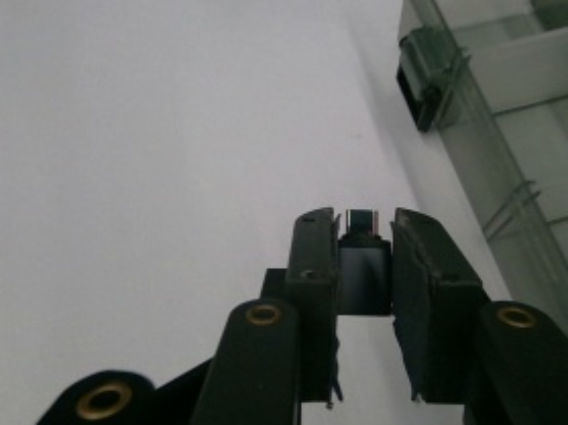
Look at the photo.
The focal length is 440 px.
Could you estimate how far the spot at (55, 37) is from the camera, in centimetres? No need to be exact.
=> 21 cm
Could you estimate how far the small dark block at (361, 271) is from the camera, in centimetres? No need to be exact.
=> 9 cm
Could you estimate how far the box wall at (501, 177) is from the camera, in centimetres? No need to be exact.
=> 12 cm
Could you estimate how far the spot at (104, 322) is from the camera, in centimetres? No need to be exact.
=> 16 cm
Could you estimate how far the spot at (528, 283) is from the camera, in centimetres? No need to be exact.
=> 13 cm
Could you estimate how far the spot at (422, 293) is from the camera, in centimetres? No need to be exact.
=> 7 cm
